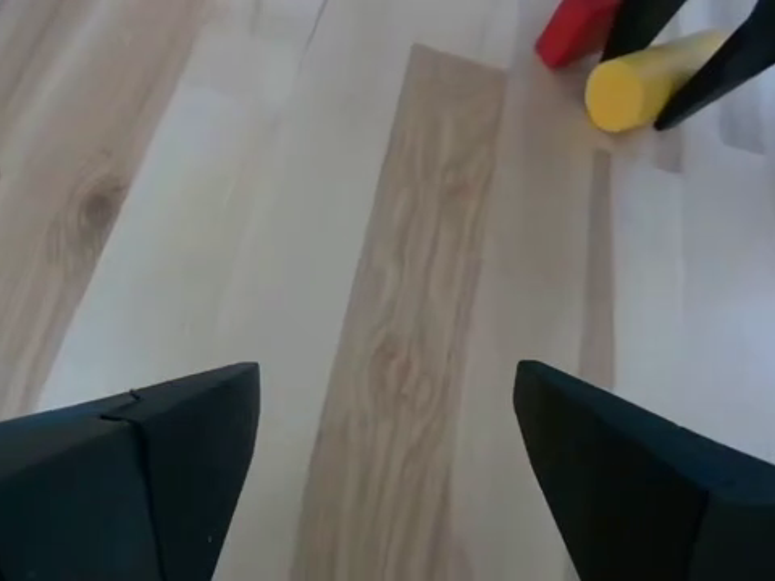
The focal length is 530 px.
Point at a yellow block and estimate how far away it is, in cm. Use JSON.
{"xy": [635, 81], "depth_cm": 21.2}
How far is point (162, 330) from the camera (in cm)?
17.6
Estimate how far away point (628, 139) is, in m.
0.239
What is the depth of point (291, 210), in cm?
19.9
